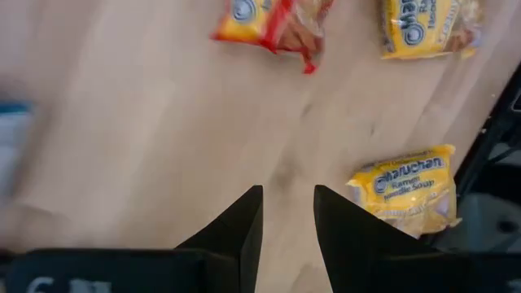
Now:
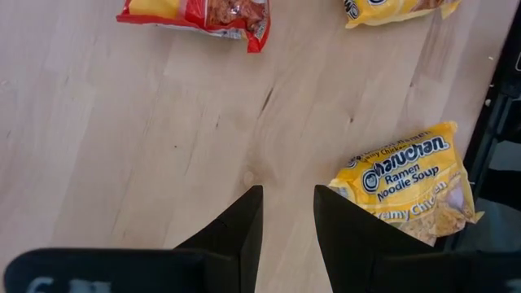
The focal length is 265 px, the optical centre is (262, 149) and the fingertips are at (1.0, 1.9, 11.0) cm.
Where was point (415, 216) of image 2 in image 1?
[409, 216]
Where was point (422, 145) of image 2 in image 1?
[425, 162]
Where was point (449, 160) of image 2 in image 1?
[443, 176]
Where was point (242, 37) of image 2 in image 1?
[300, 60]
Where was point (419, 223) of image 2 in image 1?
[412, 221]
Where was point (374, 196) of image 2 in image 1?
[381, 197]
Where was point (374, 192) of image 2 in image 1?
[381, 193]
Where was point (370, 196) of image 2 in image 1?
[378, 196]
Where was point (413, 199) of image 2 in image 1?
[410, 203]
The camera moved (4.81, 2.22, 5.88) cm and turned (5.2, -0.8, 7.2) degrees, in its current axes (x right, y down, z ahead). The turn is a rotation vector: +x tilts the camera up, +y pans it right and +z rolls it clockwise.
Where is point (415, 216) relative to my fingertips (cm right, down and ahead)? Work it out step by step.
Same point in image 1: (409, 216)
Lens distortion: small
Corrected for the turn = (409, 216) rotated by (-5.2, 0.8, -7.2) degrees = (427, 223)
Shift in x = 427 − 415 = 12 px
Pixels from centre = 427 − 262 = 165 px
Depth = (focal length × move right − pixels from centre × move ahead) ÷ shift = (265 × 4.81 − 165 × 5.88) ÷ 12 = (1274.65 − 970.2) ÷ 12 = 304.45 ÷ 12 = 25.4 cm
Right of the camera ≈ 14.8 cm
Down from the camera ≈ 6.6 cm
From the fingertips = (right, down, depth) − fingertips = (14.8, 6.6, 25.4) − (1.0, 1.9, 11.0) = (13.8, 4.7, 14.4) cm
Between the fingers? no
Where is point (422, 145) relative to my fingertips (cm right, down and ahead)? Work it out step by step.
Same point in image 1: (425, 162)
Lens distortion: small
Corrected for the turn = (425, 162) rotated by (-5.2, 0.8, -7.2) degrees = (433, 165)
Shift in y = 165 − 145 = 20 px
Pixels from centre = 165 − 149 = 16 px
Depth = (focal length × move down − pixels from centre × move ahead) ÷ shift = (265 × 2.22 − 16 × 5.88) ÷ 20 = (588.3 − 94.08) ÷ 20 = 494.22 ÷ 20 = 24.7 cm
Right of the camera ≈ 15.1 cm
Down from the camera ≈ -0.4 cm
From the fingertips = (right, down, depth) − fingertips = (15.1, -0.4, 24.7) − (1.0, 1.9, 11.0) = (14.1, -2.3, 13.7) cm
Between the fingers? no
